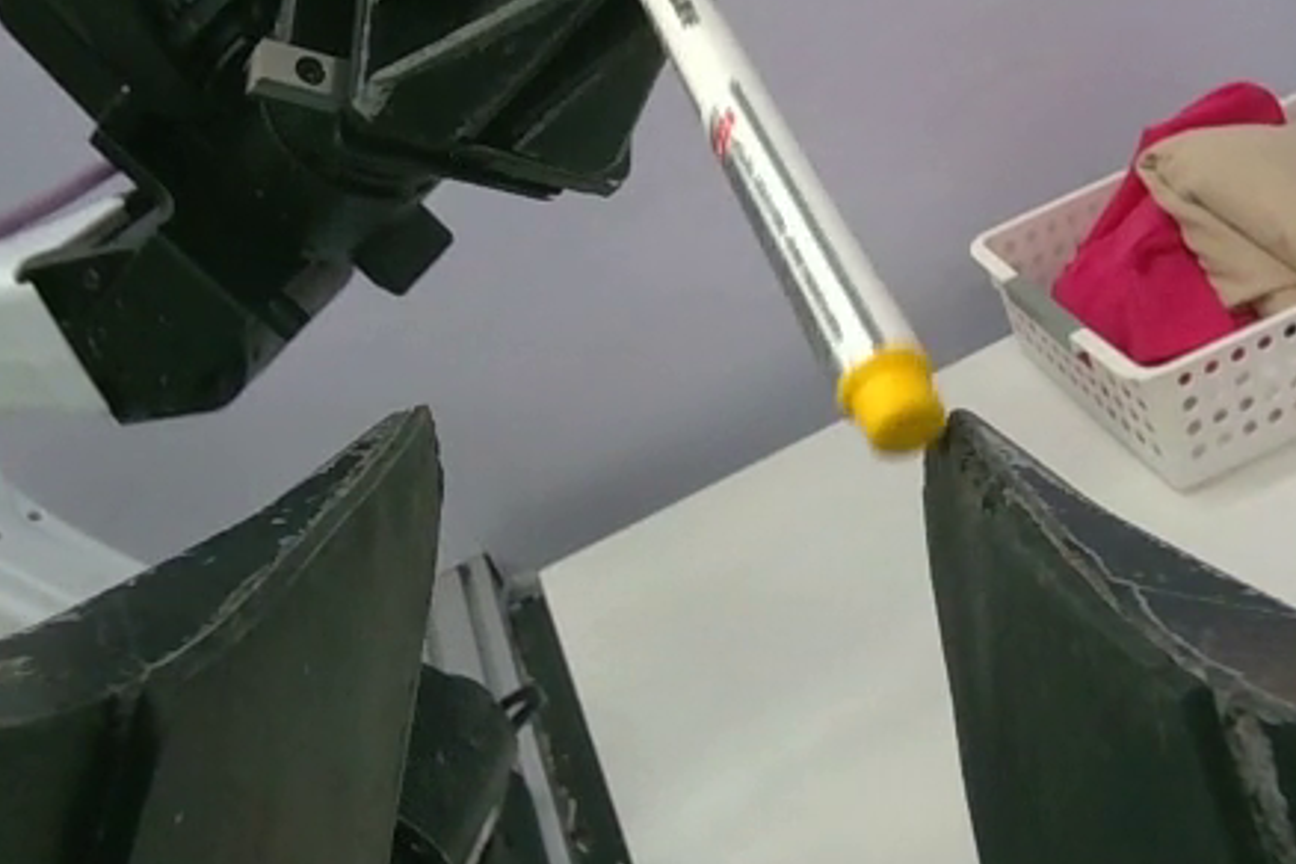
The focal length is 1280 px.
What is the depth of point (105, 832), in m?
0.063
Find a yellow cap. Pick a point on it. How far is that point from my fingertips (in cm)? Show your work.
Where the fingertips would meet: pixel (681, 432), depth ≈ 15.0 cm
Yellow cap: pixel (889, 389), depth ≈ 13.2 cm
Forward = object depth - fingertip depth = 13.2 - 15.0 = -1.8 cm
Right of the fingertips ≈ 2.2 cm
Down from the fingertips ≈ -0.6 cm
Distance = √(forward² + right² + down²) = √((-1.8)² + 2.2² + (-0.6)²) = 2.9 cm
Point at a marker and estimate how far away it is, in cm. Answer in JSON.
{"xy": [853, 321], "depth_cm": 13.8}
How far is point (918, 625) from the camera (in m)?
0.649
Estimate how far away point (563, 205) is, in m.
0.791
